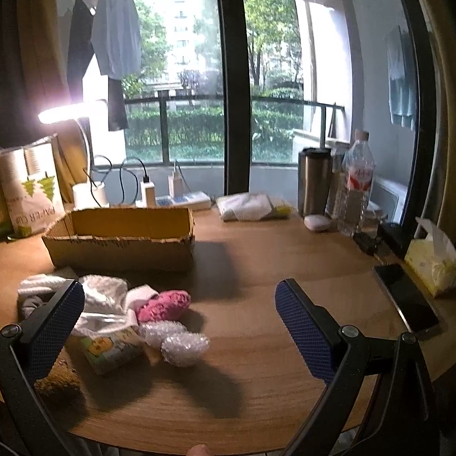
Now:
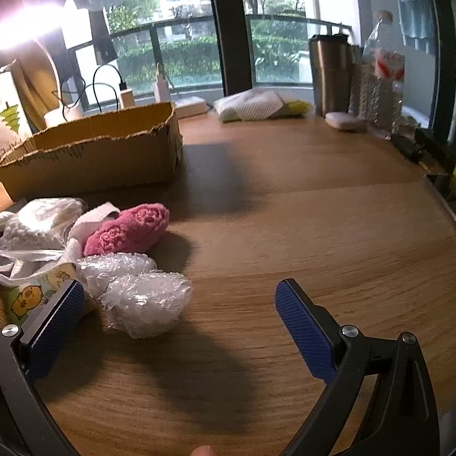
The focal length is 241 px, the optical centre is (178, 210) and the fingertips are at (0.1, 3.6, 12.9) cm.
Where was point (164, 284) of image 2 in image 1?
[196, 338]
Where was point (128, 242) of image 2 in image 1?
[167, 314]
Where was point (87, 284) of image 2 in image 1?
[145, 338]
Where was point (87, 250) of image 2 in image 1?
[141, 317]
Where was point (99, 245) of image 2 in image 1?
[151, 315]
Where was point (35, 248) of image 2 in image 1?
[102, 312]
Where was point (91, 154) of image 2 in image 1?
[133, 247]
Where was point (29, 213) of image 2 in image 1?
[91, 287]
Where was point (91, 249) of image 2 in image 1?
[145, 317]
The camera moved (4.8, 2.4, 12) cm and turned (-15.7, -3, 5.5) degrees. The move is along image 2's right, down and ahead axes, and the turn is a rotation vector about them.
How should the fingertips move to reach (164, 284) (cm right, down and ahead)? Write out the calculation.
Same point in image 1: (196, 338)
Lens distortion: too large to triangulate
Estimated depth: about 12.3 cm
Right of the camera = (x - centre x) * depth / focal length = (164 - 178) * 12.3 / 241 = -0.7 cm
Down from the camera = (y - centre y) * depth / focal length = (284 - 210) * 12.3 / 241 = 3.8 cm
From the fingertips = (right, down, depth) - fingertips = (-0.7, 3.8, 12.3) - (0.1, 3.6, 12.9) = (-0.8, 0.2, -0.6) cm
Is that point where the fingertips would close? yes
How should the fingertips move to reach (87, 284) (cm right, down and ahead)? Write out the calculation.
Same point in image 1: (145, 338)
Lens distortion: large, but it mostly cancels out here
With the camera's turn undone = (145, 338) rotated by (15.7, 3, -5.5) degrees = (169, 264)
Shift in x = 169 - 87 = 82 px
Pixels from centre = 169 - 178 = -9 px
Depth = (focal length * move right - pixels from centre * move ahead) / shift = (241 * 4.8 - (-9) * 12) / 82 = (1156.8 - (-108)) / 82 = 1264.8 / 82 = 15.4 cm
Right of the camera: about -6.4 cm
Down from the camera: about 5.2 cm
From the fingertips = (right, down, depth) - fingertips = (-6.4, 5.2, 15.4) - (0.1, 3.6, 12.9) = (-6.5, 1.6, 2.5) cm
Is that point where the fingertips would close? no
